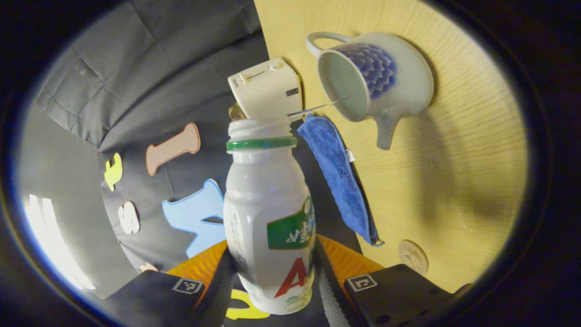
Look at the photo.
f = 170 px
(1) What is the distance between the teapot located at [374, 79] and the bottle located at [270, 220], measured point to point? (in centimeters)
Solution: ~10.8 centimeters
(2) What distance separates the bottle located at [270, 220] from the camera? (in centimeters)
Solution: Somewhere near 8.6 centimeters.
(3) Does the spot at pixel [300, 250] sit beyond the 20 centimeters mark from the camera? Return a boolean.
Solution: False
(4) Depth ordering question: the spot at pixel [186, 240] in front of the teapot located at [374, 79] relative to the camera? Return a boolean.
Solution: False
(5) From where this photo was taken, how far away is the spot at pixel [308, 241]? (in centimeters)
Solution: It's about 10.0 centimeters away.
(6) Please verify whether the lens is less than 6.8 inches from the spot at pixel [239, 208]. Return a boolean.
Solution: True
